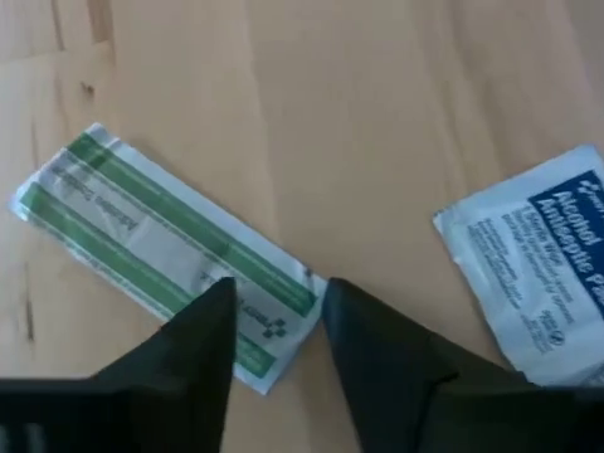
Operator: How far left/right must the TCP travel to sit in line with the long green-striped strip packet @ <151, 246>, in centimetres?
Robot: left 3.9 centimetres
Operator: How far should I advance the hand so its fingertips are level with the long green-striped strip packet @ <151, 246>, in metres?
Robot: 0.011 metres
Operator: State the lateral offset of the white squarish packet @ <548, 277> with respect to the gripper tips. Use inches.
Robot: right 2.5 inches
